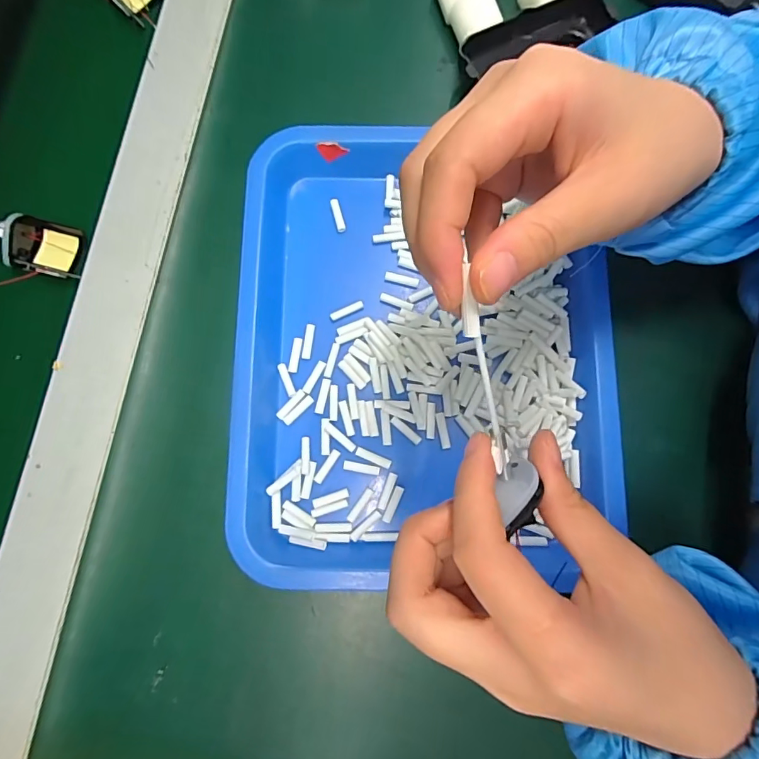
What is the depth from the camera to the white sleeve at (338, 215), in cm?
31.4
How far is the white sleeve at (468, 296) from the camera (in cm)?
14.2
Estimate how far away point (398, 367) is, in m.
0.276
